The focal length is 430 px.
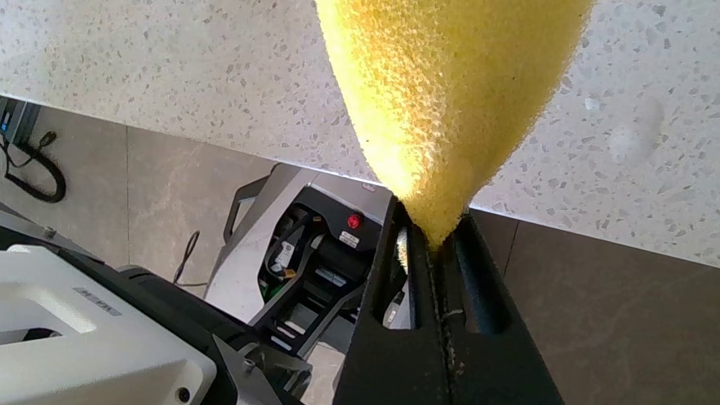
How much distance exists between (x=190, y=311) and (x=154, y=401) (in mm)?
131

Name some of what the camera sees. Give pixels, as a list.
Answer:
- sponge [451,83]

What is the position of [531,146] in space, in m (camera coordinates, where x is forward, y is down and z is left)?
(0.205, -0.027, -0.082)

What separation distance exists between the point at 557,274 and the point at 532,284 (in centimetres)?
6.2

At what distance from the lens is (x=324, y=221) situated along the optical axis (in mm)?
982

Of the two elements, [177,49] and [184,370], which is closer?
[177,49]

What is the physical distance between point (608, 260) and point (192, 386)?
948 millimetres

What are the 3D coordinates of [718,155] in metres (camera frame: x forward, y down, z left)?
(0.178, -0.020, -0.156)

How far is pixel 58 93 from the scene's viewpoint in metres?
0.291

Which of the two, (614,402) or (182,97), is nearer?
(182,97)

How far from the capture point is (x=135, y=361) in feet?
0.909

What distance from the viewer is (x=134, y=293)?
0.371 m

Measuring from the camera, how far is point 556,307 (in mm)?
1006

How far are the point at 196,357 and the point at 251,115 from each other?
18.8 cm

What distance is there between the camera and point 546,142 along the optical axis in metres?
0.202

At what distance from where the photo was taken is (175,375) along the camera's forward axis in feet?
1.008

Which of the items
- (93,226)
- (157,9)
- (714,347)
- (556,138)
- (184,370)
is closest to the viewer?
(556,138)

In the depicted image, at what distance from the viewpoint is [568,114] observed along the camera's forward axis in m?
0.196
